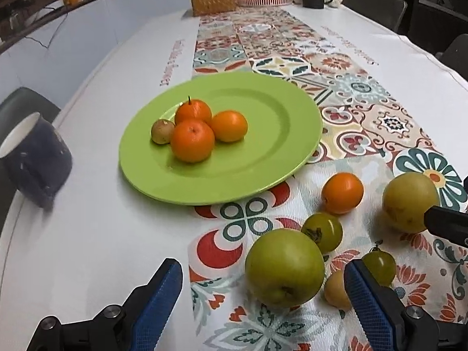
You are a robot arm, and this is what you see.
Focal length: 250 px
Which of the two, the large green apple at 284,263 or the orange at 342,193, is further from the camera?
the orange
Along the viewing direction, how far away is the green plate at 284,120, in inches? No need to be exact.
around 10 in
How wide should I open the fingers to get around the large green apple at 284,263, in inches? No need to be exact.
around 2 in
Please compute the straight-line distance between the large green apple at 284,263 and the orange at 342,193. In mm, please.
around 81 mm
